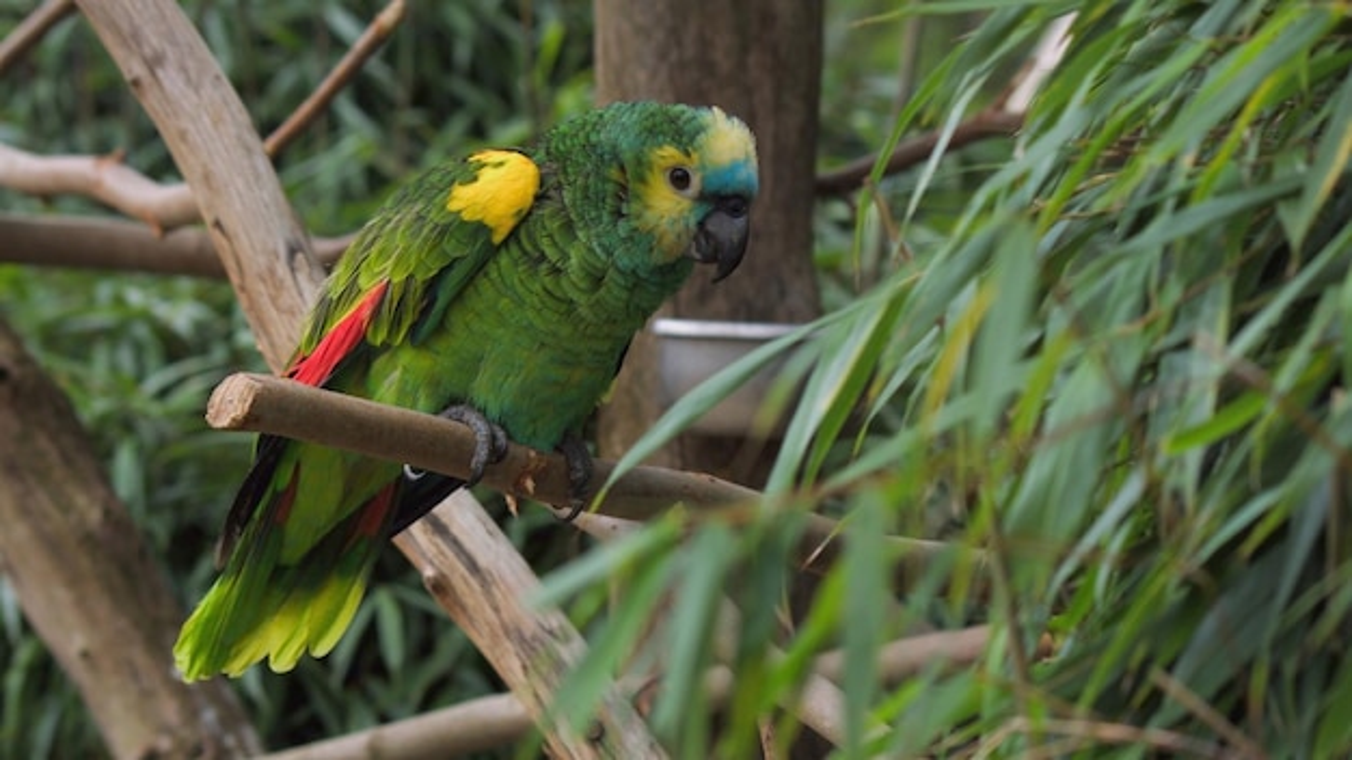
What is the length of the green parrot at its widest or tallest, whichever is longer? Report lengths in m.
0.34 m
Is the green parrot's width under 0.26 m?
yes
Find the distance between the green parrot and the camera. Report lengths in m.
1.20 m
